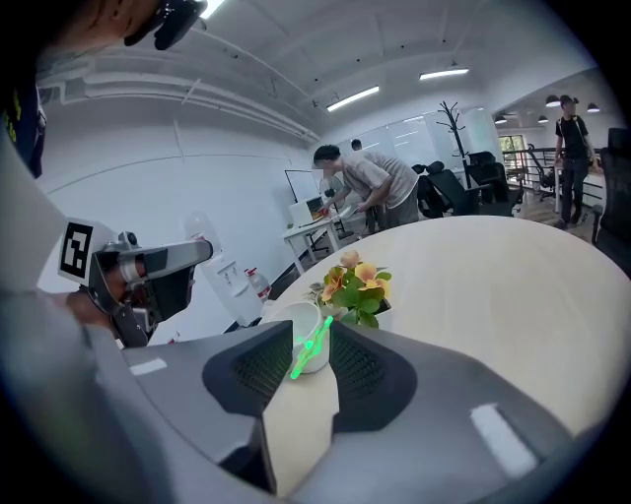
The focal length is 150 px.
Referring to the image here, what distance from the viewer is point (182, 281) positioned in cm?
15.3

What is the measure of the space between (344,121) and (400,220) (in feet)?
13.327

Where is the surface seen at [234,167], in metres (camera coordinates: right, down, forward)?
(-1.218, -1.227, 1.910)

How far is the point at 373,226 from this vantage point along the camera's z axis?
9.521 feet

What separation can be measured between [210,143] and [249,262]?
181.1 centimetres

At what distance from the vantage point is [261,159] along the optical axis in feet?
7.930

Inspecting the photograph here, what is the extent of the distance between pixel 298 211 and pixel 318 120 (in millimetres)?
3918

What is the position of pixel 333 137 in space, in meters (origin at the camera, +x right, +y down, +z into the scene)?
(0.523, -3.230, 3.677)

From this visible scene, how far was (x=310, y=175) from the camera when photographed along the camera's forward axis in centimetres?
327.4

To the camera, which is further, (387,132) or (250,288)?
(387,132)

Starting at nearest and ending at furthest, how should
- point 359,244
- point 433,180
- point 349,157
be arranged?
point 359,244, point 349,157, point 433,180

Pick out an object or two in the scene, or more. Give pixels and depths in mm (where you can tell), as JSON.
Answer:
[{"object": "cup", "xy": [302, 320], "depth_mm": 273}, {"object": "stick", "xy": [314, 347]}]

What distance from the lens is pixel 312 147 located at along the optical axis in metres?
3.993

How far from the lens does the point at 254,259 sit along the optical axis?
204.9 centimetres

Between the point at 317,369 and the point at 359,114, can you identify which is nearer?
the point at 317,369

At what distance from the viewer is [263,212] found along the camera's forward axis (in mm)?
2325

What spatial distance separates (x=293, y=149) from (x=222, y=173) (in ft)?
7.809

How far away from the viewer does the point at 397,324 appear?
23.9cm
